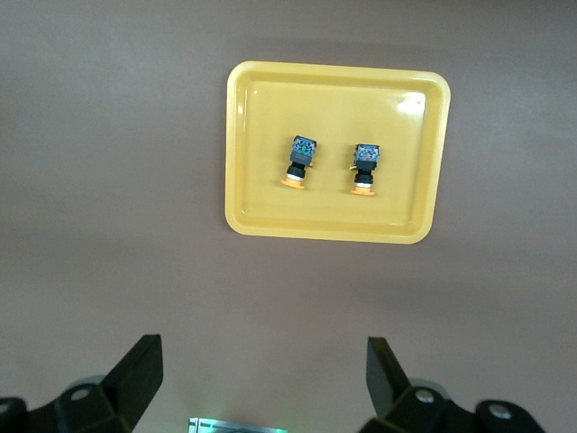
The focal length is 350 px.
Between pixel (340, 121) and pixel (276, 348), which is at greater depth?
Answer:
pixel (276, 348)
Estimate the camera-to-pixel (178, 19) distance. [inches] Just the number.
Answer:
20.5
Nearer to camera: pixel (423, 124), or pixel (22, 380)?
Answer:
pixel (423, 124)
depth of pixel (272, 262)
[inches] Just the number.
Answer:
23.7
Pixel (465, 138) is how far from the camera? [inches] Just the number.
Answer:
21.8
